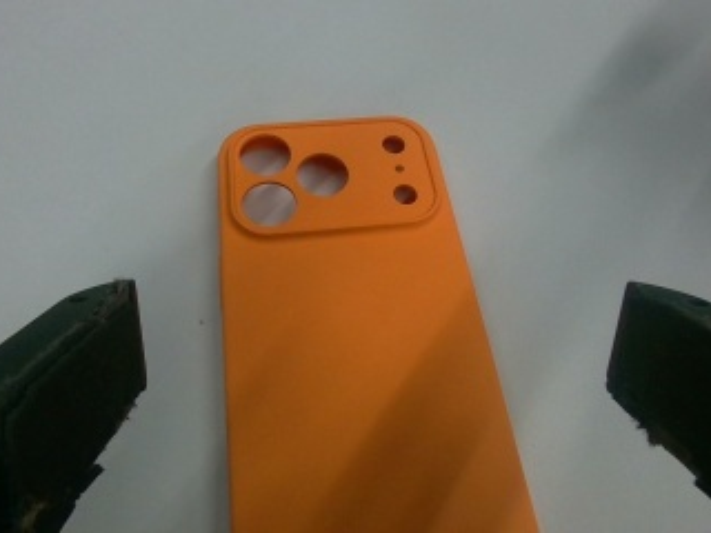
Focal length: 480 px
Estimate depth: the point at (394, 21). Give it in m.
It's 0.203 meters away.
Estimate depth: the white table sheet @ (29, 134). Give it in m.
It's 0.167 meters away.
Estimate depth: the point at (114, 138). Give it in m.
It's 0.168 meters away.
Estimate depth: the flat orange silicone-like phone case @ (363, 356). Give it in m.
It's 0.130 meters away.
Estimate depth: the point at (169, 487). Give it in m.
It's 0.123 meters away.
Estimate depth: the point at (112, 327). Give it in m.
It's 0.075 meters away.
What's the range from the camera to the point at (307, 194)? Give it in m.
About 0.148 meters from the camera.
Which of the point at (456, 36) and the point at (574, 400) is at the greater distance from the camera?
The point at (456, 36) is further.
